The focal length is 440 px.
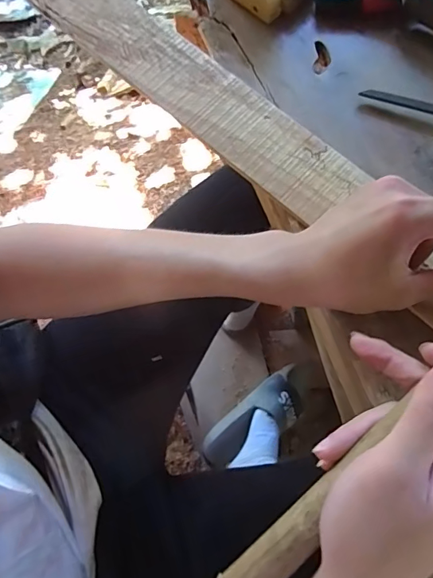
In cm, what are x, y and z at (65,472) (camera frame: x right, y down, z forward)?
(-13.4, 16.7, 43.0)

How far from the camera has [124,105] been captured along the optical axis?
1.615 metres

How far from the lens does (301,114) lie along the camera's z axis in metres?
0.365

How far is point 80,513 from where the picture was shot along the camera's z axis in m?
0.416

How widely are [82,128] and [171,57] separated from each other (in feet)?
4.107

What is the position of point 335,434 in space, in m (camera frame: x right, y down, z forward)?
(0.068, 0.082, 0.244)

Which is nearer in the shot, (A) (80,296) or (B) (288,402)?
(A) (80,296)

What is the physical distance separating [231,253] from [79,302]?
134 millimetres

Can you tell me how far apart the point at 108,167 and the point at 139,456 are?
101.7 centimetres

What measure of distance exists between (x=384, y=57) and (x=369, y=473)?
342 millimetres

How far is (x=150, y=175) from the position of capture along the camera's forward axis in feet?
4.319

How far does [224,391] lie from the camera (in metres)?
1.003

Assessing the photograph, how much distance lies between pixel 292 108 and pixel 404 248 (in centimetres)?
18.2

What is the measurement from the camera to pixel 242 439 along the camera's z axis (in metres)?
0.889

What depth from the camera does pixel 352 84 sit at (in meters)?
0.362

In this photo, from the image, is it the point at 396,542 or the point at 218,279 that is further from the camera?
the point at 218,279

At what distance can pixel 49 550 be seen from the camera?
36.6 centimetres

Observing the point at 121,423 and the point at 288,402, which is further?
the point at 288,402

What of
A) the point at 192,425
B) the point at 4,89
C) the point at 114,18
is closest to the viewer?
the point at 114,18

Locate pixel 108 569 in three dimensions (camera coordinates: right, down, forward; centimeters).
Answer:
(-10.5, 28.3, 47.2)

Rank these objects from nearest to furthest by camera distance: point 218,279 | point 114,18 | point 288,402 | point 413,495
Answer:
point 413,495 → point 218,279 → point 114,18 → point 288,402

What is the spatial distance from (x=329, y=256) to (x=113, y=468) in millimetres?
386

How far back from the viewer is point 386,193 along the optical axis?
250mm
